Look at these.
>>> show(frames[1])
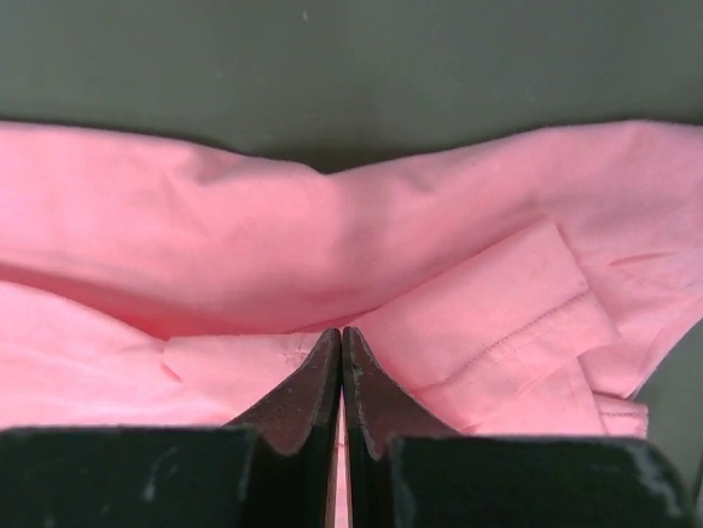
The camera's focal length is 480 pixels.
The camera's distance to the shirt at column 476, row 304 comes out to 19 centimetres.
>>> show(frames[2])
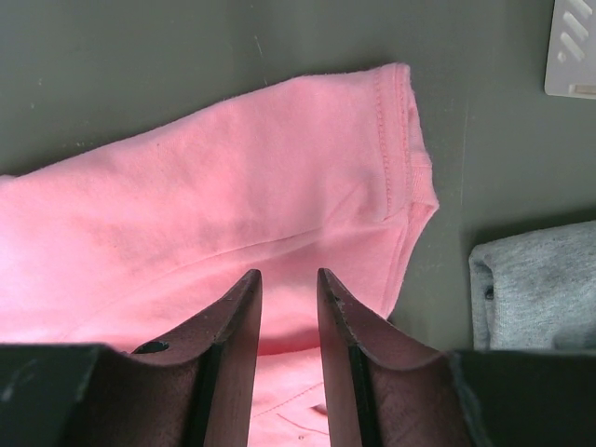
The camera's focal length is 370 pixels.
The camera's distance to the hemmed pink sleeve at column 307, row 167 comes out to 15 centimetres.
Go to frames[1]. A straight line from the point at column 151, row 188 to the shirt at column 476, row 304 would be 14 centimetres long.
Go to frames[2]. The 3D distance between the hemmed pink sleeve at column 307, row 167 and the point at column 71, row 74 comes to 10 centimetres.
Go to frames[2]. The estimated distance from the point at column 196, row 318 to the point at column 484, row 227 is 14 centimetres.
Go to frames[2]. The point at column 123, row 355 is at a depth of 4 centimetres.
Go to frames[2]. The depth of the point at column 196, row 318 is 9 centimetres.
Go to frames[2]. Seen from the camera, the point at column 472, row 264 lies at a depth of 17 centimetres.
